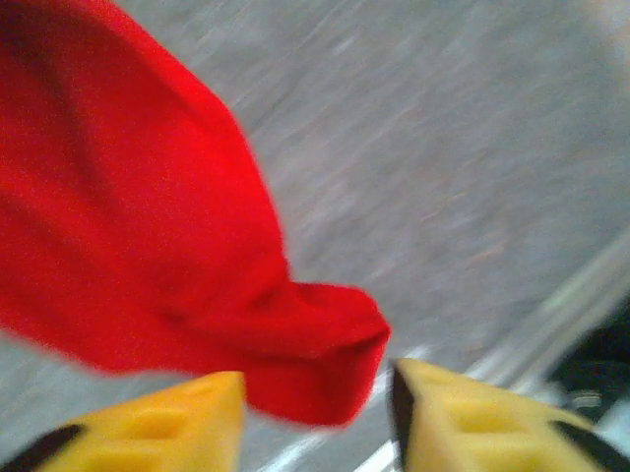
the surface at x=210, y=232 or the surface at x=540, y=189 farther away - the surface at x=540, y=189
the shirt near x=128, y=197 or the surface at x=621, y=274 farther away - the surface at x=621, y=274
the surface at x=145, y=114 or the surface at x=490, y=339 farther away - the surface at x=490, y=339
point-to-point distance the surface at x=54, y=266–the shirt near x=128, y=197 - 7.0cm
the surface at x=54, y=266 observed depth - 27.1cm
the surface at x=142, y=265 distance from lens - 28.6cm
